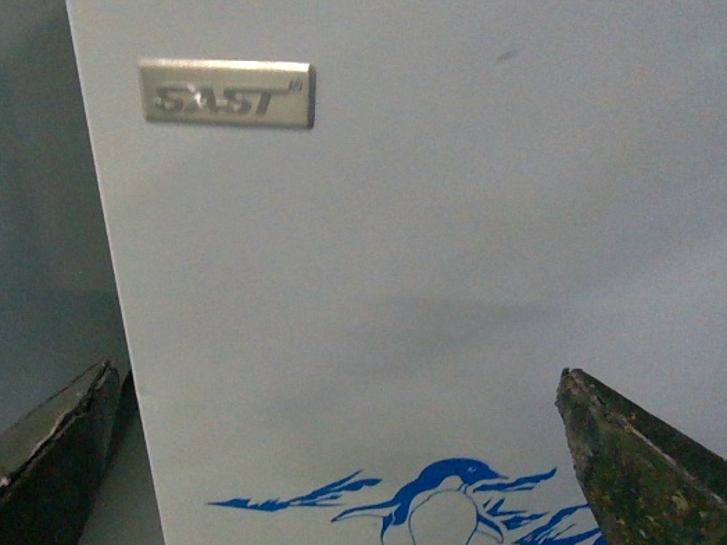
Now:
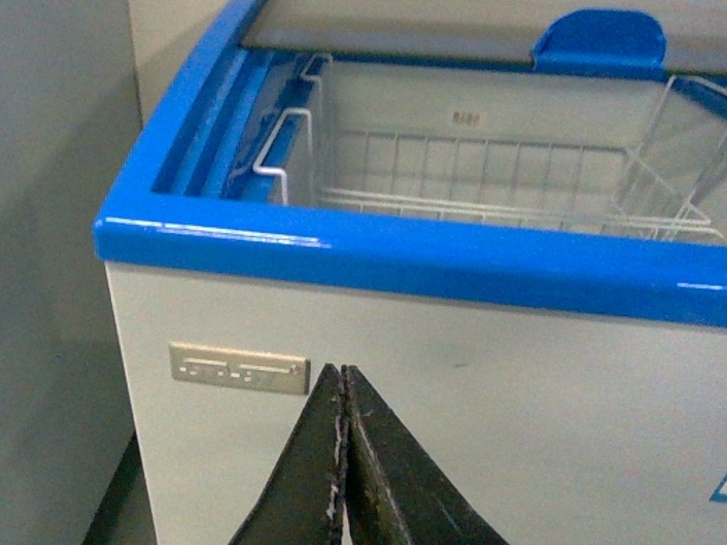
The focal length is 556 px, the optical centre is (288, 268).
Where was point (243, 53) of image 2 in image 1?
hidden
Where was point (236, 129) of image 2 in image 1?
hidden
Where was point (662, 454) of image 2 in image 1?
hidden
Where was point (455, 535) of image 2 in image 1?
on the gripper
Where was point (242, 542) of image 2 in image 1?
on the gripper
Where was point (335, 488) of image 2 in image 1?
on the gripper
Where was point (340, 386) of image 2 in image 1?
on the gripper
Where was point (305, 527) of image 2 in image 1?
on the gripper
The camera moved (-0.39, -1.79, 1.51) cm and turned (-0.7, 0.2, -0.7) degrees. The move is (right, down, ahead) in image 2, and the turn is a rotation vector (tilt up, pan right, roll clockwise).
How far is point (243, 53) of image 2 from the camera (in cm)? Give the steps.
Match in image 1: hidden, so can't triangulate
Estimated depth ≈ 39.4 cm
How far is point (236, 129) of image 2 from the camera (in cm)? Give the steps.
Match in image 1: hidden, so can't triangulate
Estimated depth ≈ 35.0 cm
